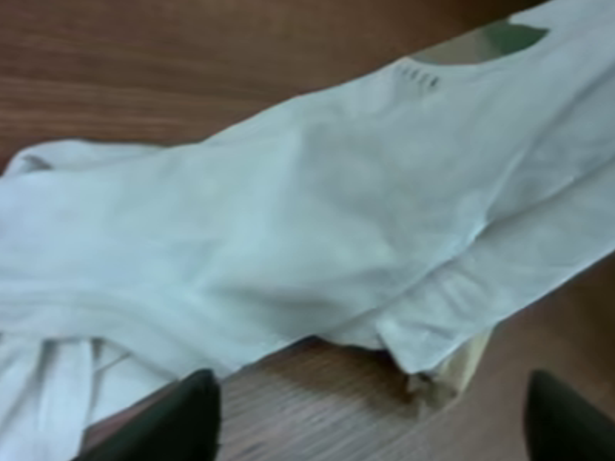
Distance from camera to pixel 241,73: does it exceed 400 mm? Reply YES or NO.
NO

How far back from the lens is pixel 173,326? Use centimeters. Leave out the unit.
18.7

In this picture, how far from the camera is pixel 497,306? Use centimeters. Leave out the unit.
18.4

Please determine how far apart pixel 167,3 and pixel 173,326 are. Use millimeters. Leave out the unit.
151

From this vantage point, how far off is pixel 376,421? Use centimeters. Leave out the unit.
22.7

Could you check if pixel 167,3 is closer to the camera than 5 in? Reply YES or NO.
NO

